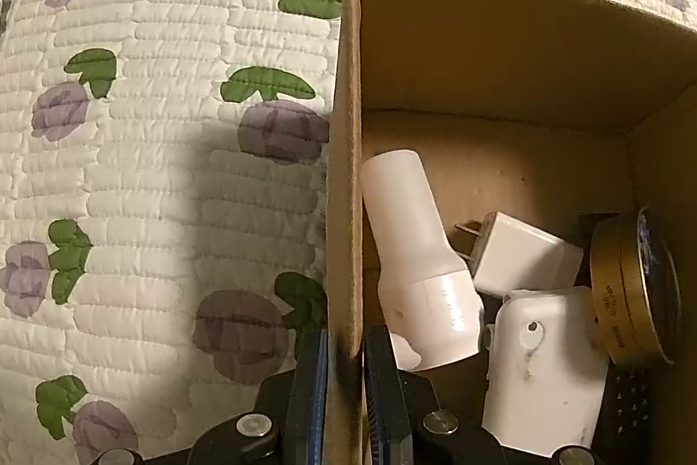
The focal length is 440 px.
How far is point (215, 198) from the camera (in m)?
0.21
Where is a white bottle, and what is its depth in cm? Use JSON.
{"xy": [428, 297], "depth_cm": 15.2}
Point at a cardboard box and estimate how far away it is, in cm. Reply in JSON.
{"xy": [541, 103], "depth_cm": 19.6}
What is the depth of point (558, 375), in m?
0.16
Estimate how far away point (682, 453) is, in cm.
15.3
